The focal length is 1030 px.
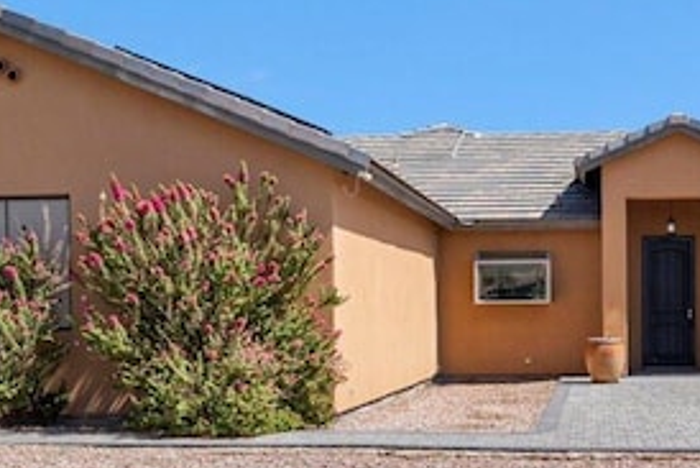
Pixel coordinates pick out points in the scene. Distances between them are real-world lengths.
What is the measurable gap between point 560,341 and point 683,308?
8.17 ft

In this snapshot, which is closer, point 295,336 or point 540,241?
point 295,336

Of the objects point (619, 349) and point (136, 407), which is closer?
point (136, 407)

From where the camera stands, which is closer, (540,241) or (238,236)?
(238,236)

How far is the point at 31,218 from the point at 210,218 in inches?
113

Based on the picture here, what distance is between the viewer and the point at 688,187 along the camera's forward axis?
17.3m

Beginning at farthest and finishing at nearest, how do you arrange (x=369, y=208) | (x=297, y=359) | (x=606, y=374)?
(x=606, y=374), (x=369, y=208), (x=297, y=359)

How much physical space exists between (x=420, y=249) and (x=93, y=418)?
6.49 meters

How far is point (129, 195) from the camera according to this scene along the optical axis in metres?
12.2

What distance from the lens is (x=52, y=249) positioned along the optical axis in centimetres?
1295

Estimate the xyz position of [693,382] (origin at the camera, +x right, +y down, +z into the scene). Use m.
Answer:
(5.55, 2.37, 16.02)

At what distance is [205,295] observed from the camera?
1107cm

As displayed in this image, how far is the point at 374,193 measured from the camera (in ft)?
45.7

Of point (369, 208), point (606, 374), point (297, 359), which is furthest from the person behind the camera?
point (606, 374)

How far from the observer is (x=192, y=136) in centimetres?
1270

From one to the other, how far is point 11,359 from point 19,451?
2.09 m

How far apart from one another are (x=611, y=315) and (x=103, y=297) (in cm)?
908

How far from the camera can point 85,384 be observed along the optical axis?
12665 millimetres

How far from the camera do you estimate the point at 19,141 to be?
1321 centimetres

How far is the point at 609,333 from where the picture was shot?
17.2 metres

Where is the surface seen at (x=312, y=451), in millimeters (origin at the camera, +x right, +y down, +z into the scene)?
(-346, 2036, 9593)

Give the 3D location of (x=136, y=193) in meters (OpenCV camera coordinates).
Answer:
(-2.39, -0.43, 12.20)

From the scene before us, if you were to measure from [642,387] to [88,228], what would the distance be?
8.39 meters
